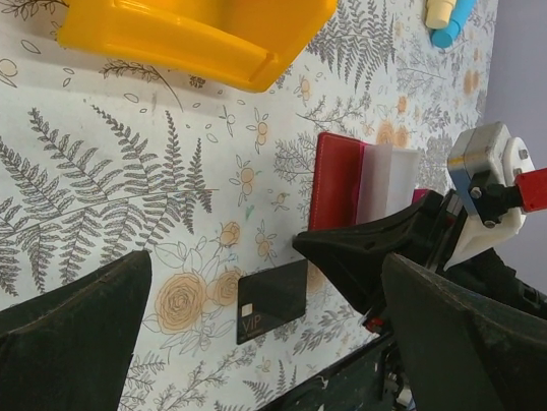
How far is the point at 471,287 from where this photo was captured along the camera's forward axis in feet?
0.790

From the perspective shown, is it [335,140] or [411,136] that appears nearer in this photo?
[335,140]

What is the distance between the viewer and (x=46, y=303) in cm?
9.1

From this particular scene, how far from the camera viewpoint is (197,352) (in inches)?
10.74

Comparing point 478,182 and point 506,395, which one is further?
point 478,182

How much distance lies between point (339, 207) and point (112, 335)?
28.5 centimetres

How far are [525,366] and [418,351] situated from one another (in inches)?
1.93

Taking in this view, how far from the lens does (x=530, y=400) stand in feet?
0.217

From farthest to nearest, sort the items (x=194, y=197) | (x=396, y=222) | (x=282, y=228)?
(x=282, y=228), (x=396, y=222), (x=194, y=197)

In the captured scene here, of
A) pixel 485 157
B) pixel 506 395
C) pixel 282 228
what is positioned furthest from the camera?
pixel 282 228

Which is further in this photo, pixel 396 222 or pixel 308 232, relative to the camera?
pixel 308 232

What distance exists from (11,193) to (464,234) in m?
0.232

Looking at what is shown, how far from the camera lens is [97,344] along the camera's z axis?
104 mm

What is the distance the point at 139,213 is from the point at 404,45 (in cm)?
36.1

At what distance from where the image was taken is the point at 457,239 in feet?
0.771

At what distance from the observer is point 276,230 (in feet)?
1.050

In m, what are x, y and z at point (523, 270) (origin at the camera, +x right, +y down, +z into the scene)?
(0.460, 0.119, 0.727)

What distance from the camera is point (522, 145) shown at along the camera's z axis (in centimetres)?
21.9

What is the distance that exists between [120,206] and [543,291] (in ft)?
2.522

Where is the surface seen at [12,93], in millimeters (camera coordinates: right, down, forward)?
(-115, -49, 174)

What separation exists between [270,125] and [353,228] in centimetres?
10.0

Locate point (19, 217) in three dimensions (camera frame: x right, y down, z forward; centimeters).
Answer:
(-11.7, 0.5, 18.2)

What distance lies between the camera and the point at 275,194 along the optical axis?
314 millimetres
